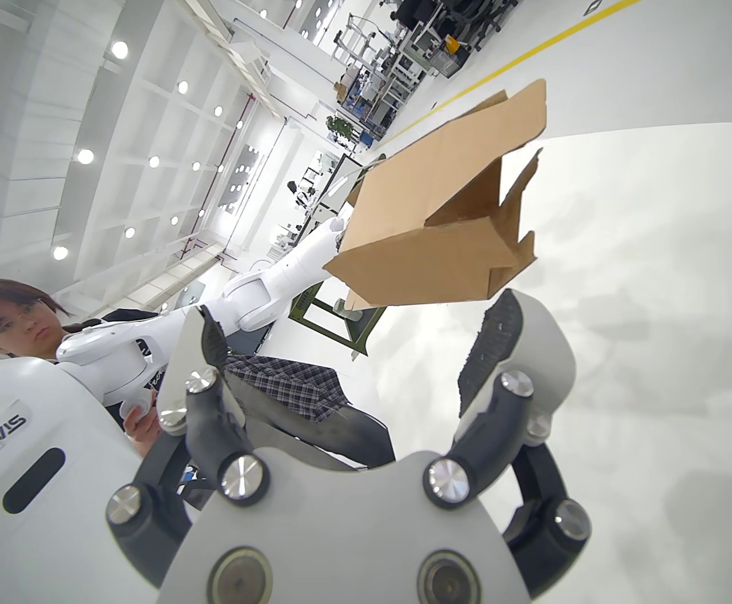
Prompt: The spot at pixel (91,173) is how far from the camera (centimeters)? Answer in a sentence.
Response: In camera coordinates, the spot at pixel (91,173) has a depth of 381.2 centimeters.

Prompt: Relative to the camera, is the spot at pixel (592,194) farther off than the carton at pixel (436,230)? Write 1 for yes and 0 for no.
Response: 1

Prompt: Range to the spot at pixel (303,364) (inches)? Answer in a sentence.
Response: From where the picture was taken, the spot at pixel (303,364) is about 37.9 inches away.

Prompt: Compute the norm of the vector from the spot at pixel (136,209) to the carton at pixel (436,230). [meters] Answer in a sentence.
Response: The spot at pixel (136,209) and the carton at pixel (436,230) sit about 6.516 meters from each other.

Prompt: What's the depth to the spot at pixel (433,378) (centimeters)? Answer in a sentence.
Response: From the lens, the spot at pixel (433,378) is about 47.4 centimeters away.

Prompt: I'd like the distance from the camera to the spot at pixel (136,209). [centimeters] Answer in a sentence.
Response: The spot at pixel (136,209) appears at a camera distance of 496.8 centimeters.

